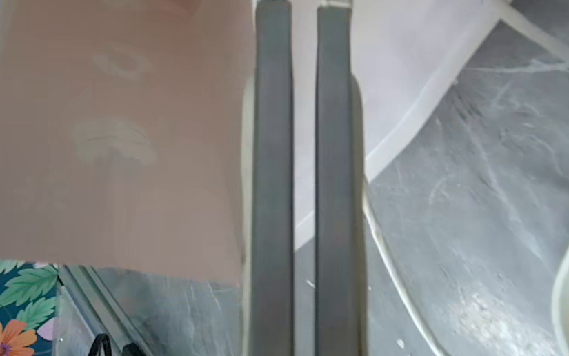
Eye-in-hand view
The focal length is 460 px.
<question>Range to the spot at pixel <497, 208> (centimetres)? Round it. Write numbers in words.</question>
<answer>Twenty centimetres.</answer>
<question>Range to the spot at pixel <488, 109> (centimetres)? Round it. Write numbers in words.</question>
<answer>Twenty centimetres.</answer>
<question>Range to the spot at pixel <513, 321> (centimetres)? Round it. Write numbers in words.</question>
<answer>Twenty centimetres.</answer>
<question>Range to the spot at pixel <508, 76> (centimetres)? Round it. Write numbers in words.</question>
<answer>Nineteen centimetres.</answer>
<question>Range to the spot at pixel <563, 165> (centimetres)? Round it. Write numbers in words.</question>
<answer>Eighteen centimetres.</answer>
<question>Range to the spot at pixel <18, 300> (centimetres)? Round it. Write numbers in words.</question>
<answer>Sixty-four centimetres.</answer>
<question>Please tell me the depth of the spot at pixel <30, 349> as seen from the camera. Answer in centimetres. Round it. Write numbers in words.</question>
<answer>Sixty-seven centimetres.</answer>
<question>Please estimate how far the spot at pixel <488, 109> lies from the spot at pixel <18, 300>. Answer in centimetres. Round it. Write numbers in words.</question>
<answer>Sixty-five centimetres.</answer>
